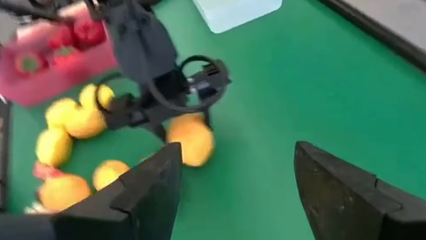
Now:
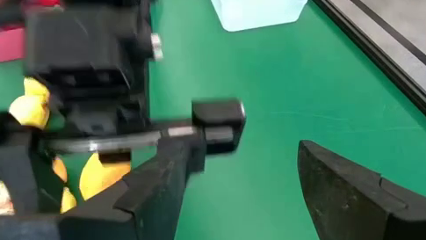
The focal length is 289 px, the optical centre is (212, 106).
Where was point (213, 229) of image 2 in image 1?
[224, 215]
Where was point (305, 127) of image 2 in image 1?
[300, 106]
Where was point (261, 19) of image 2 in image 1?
[245, 15]
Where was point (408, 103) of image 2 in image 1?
[402, 61]
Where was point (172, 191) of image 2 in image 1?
on the gripper
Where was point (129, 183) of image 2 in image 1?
on the gripper
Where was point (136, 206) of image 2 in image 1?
on the gripper
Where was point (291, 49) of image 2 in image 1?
[278, 36]
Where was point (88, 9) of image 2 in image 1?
moved
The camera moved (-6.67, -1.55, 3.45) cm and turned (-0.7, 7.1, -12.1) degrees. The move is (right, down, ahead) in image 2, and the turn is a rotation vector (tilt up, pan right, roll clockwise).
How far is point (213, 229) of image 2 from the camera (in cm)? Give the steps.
In image 1: (224, 215)
Lens distortion: small
Corrected for the turn = (224, 215) rotated by (0.7, -7.1, 12.1) degrees = (166, 208)
Parallax in x = 166 - 213 = -47 px
Pixels from centre = 166 - 212 = -46 px
Depth = (focal length * move right - pixels from centre * move ahead) / parallax = (289 * (-6.67) - (-46) * 3.45) / (-47) = (-1927.63 - (-158.7)) / (-47) = -1768.93 / (-47) = 37.6 cm
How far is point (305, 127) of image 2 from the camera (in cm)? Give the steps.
In image 1: (300, 106)
Lens distortion: small
Corrected for the turn = (300, 106) rotated by (0.7, -7.1, 12.1) degrees = (261, 117)
Parallax in x = 261 - 305 = -44 px
Pixels from centre = 261 - 212 = 49 px
Depth = (focal length * move right - pixels from centre * move ahead) / parallax = (289 * (-6.67) - 49 * 3.45) / (-44) = (-1927.63 - 169.05) / (-44) = -2096.68 / (-44) = 47.7 cm
